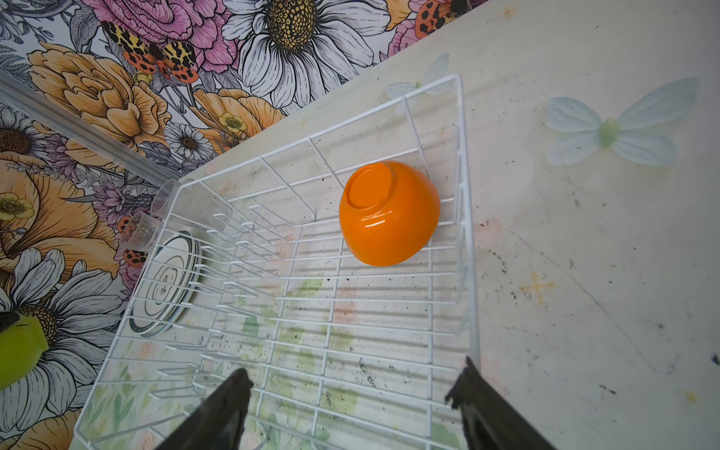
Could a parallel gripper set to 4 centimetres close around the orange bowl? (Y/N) N
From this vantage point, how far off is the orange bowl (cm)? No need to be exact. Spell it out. twenty-four centimetres
